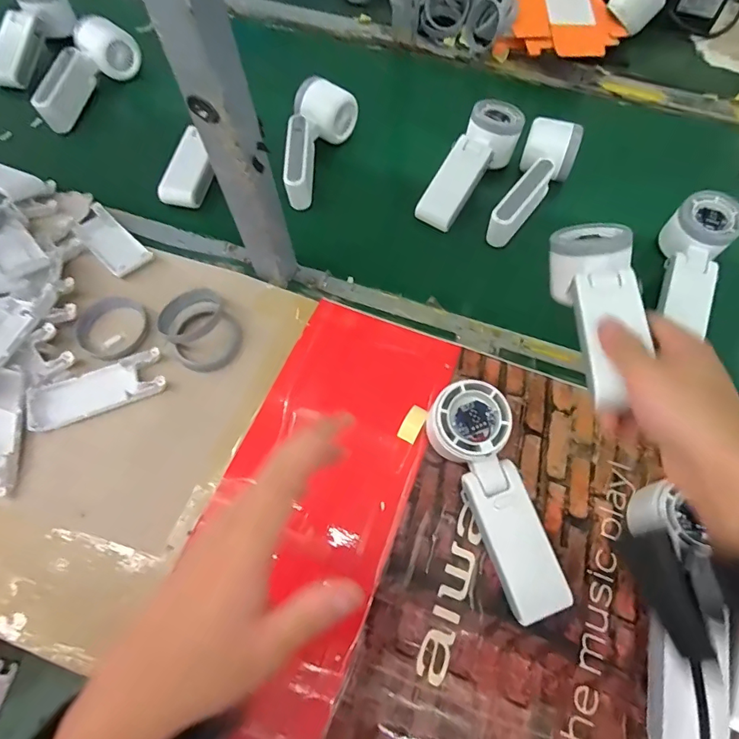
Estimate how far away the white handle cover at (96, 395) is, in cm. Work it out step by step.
Endpoints: (26, 425), (166, 378)
Physical size ≈ 12.3 cm
Apparent size = √((166 - 26)² + (425 - 378)²) = 148 px
Focal length ≈ 450 px
Distance = focal length × physical size / apparent size = 450 × 12.3 / 148 = 37.4 cm
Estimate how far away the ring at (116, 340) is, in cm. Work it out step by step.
Endpoints: (74, 328), (149, 328)
Physical size ≈ 6.8 cm
Apparent size = 149 - 74 = 75 px
Distance = focal length × physical size / apparent size = 450 × 6.8 / 75 = 40.8 cm
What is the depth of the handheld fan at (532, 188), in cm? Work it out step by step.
Endpoints: (561, 120), (502, 248)
Physical size ≈ 15.1 cm
Apparent size = √((561 - 502)² + (248 - 120)²) = 141 px
Distance = focal length × physical size / apparent size = 450 × 15.1 / 141 = 48.2 cm
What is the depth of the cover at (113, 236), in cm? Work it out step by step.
Endpoints: (90, 205), (151, 261)
Physical size ≈ 8.3 cm
Apparent size = √((151 - 90)² + (261 - 205)²) = 83 px
Distance = focal length × physical size / apparent size = 450 × 8.3 / 83 = 45.0 cm
